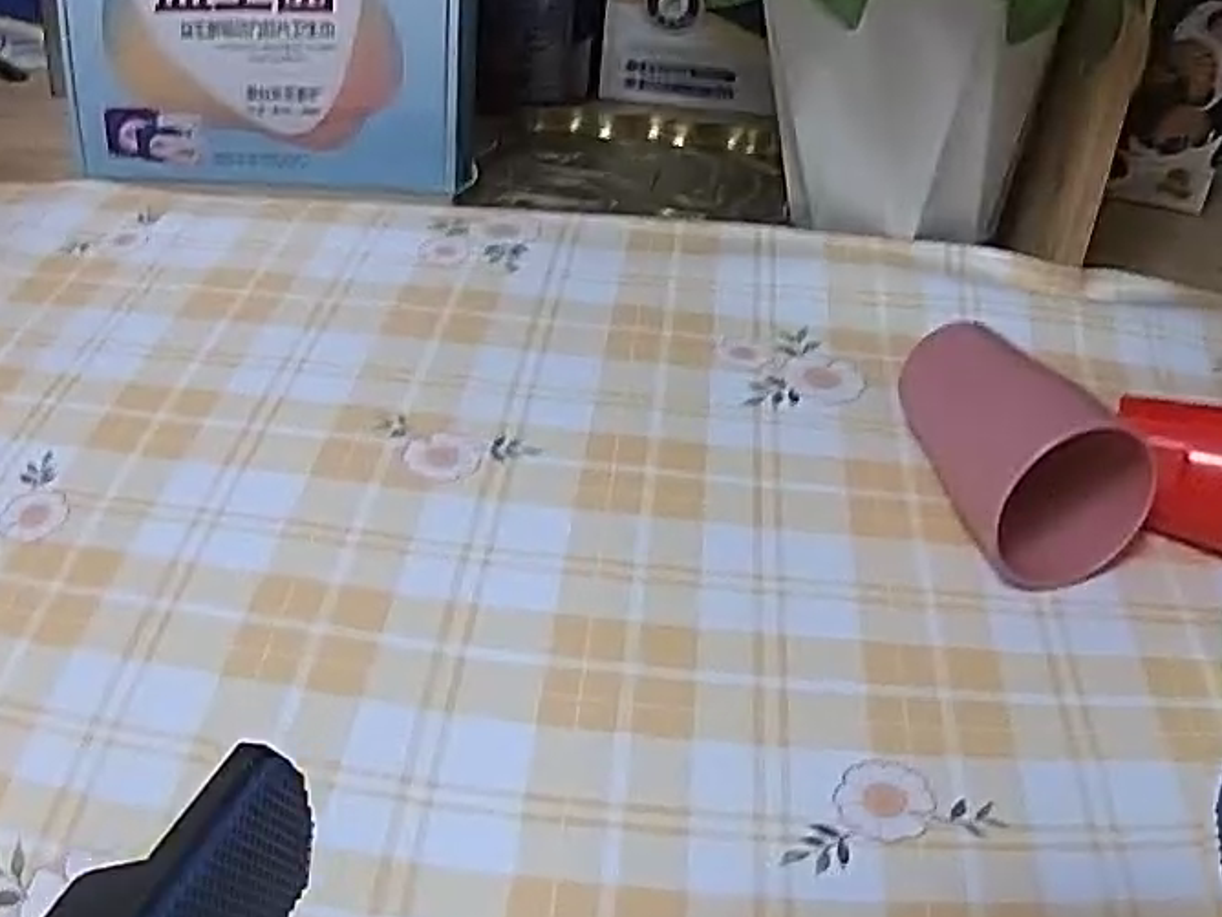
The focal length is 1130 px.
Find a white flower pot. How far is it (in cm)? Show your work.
Location: (902, 118)
Endpoints: (777, 101), (1028, 116)
Apparent size = √((1028 - 777)² + (116 - 101)²) = 251 px
Real size ≈ 13.6 cm
Depth = focal length × real size / apparent size = 1130 × 13.6 / 251 = 61.2 cm
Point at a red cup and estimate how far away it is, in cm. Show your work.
Location: (1206, 449)
Endpoints: (1186, 543), (1201, 404)
Apparent size = √((1201 - 1186)² + (543 - 404)²) = 140 px
Real size ≈ 5.6 cm
Depth = focal length × real size / apparent size = 1130 × 5.6 / 140 = 45.2 cm
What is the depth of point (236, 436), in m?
0.421
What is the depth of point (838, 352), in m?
0.532
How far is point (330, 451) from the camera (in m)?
0.423
